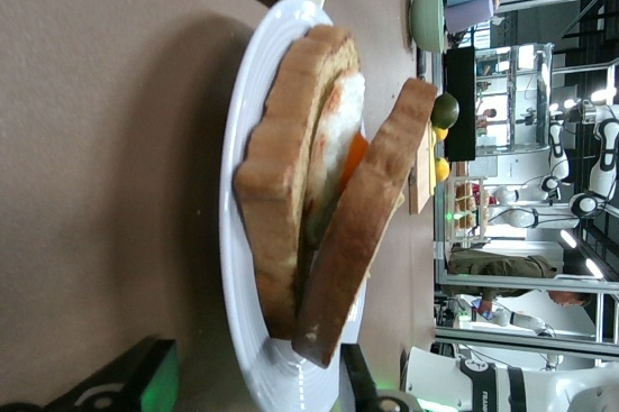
The lateral and vertical move bringing the gripper in line with the plain brown bread slice at (369, 199) is 1.7 inches to the right and 2.6 inches up.
The lateral and vertical move bringing the gripper in line with the plate at (294, 392) is 0.6 inches to the right and 1.0 inches down.
In the pointing direction, the distance still to close between the jaws and the plate at (294, 392) is 1.5 inches.
The axial distance from the jaws to the plain brown bread slice at (369, 199) is 0.2 inches.
